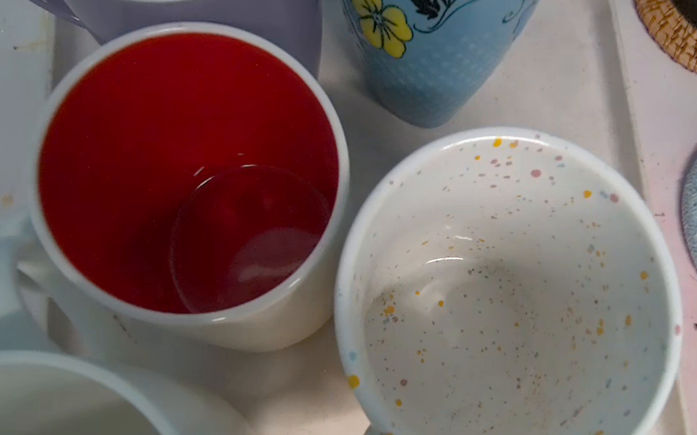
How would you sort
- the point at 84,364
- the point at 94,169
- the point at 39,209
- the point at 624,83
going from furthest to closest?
1. the point at 624,83
2. the point at 94,169
3. the point at 39,209
4. the point at 84,364

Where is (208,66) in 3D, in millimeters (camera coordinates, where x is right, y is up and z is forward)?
(-42, 41, 158)

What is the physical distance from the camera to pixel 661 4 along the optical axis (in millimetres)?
246

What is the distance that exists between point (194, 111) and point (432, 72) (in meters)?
0.086

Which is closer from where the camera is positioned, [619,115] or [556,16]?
[619,115]

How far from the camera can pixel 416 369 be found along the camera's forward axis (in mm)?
188

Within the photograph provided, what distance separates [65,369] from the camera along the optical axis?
0.097 metres

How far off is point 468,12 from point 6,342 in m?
0.148

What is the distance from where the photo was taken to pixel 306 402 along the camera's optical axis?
0.612ft

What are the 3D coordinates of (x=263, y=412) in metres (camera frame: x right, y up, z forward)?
(-0.037, -0.080, 0.187)

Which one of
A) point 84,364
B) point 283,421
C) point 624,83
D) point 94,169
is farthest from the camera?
point 624,83

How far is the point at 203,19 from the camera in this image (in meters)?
0.151

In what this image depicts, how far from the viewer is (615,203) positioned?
4.46 inches

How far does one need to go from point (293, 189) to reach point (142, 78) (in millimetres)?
71

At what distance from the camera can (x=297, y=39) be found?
0.590 ft

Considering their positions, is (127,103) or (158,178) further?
(158,178)

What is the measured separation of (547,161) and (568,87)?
0.139m

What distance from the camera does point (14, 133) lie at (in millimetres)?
241

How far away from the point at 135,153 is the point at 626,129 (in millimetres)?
221

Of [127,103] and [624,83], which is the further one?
[624,83]

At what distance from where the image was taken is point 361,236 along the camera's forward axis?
0.111 meters

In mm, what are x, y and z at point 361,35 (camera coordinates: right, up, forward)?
(7, 60, 179)
